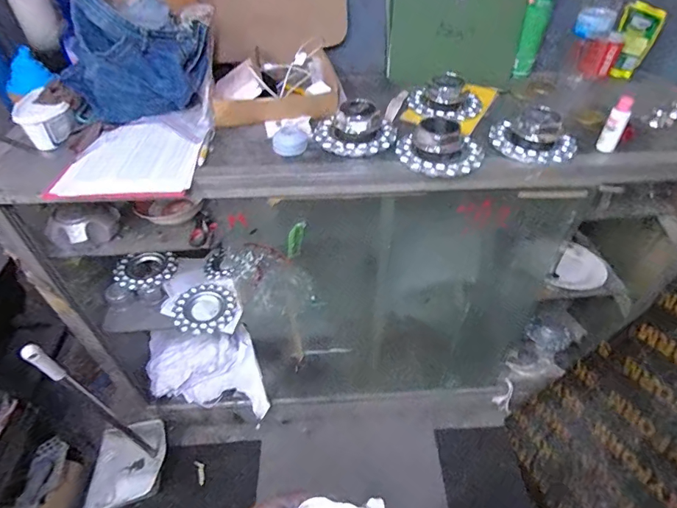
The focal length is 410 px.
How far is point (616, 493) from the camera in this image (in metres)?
0.994

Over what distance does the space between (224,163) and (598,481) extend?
1.198m

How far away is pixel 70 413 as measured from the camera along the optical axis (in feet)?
4.931

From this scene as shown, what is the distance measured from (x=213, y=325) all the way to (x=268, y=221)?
360 millimetres

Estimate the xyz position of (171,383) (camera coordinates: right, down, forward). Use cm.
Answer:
(-52.7, 41.1, 133.7)

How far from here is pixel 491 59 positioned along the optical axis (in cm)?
103.1

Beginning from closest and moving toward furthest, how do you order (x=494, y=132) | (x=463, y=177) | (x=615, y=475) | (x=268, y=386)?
(x=463, y=177)
(x=494, y=132)
(x=615, y=475)
(x=268, y=386)

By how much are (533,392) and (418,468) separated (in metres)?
0.468

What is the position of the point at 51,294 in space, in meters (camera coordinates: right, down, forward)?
(-0.674, 0.096, 1.009)

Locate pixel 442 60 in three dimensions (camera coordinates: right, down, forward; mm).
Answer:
(260, -480, 1019)

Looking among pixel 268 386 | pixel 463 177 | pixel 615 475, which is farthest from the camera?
pixel 268 386

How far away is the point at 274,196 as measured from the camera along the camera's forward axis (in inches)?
31.32

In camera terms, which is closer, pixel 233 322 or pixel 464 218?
pixel 464 218

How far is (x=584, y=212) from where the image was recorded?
1.030 m

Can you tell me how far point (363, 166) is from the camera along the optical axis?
0.782 metres

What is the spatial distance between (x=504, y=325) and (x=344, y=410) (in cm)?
61.8

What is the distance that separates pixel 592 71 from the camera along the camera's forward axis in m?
1.003

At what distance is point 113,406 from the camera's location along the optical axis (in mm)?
1631

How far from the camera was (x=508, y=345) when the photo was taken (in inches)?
51.45

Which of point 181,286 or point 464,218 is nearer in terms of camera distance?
point 464,218

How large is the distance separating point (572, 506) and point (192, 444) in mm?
1188

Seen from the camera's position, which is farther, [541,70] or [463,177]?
[541,70]

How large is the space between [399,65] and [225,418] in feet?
4.102
